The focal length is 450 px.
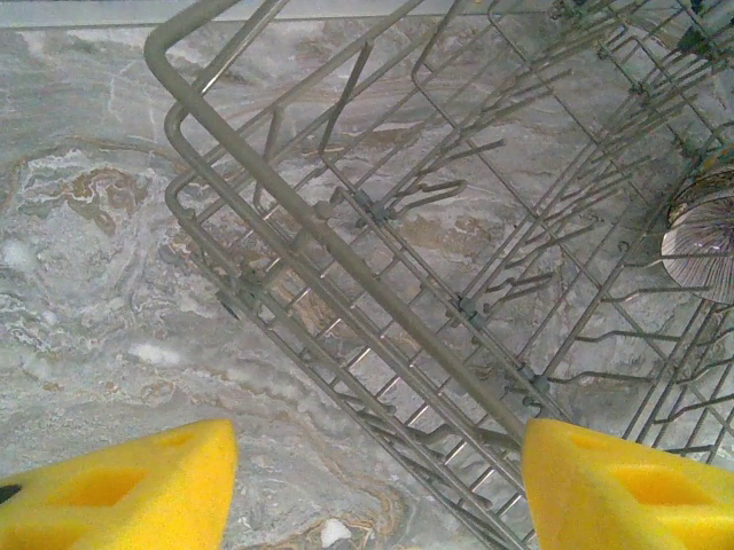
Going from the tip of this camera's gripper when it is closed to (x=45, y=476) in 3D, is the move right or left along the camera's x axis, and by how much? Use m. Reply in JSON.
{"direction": "left", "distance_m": 0.051}

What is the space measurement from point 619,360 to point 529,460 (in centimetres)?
39.3

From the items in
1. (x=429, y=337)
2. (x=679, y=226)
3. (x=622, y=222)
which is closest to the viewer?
(x=429, y=337)

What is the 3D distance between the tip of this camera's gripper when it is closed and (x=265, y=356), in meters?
0.25

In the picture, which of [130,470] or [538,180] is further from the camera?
[538,180]

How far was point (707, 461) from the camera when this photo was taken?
43.0 centimetres

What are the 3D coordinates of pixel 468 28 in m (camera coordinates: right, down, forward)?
(0.096, -0.248, 0.447)

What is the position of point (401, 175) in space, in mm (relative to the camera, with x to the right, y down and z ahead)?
(26, -87, 392)

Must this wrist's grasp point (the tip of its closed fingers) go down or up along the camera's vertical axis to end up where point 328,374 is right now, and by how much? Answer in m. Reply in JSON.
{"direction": "down", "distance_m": 0.039}

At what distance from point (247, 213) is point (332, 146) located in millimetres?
258

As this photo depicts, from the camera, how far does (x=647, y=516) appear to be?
0.06m

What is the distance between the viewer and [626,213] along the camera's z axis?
459 mm

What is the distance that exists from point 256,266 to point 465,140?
22.5cm

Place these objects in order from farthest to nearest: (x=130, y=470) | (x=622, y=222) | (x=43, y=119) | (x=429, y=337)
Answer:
(x=622, y=222), (x=43, y=119), (x=429, y=337), (x=130, y=470)

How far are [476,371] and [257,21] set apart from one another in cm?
31.2

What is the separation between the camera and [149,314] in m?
0.31

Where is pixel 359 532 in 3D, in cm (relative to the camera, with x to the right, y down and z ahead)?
(-0.9, 18.8, 32.6)

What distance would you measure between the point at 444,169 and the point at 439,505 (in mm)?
282

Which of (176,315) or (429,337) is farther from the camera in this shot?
(176,315)

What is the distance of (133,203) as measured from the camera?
324mm

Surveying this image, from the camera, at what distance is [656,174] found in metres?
0.48

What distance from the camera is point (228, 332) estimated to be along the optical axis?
1.070 ft

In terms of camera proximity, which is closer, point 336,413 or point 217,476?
point 217,476

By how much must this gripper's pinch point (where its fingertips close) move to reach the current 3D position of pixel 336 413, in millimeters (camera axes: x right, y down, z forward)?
(-28, 68, 245)

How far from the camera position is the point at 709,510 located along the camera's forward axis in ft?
0.19

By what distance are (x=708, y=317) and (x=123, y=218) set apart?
1.799ft

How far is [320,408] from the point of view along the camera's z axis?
33.5cm
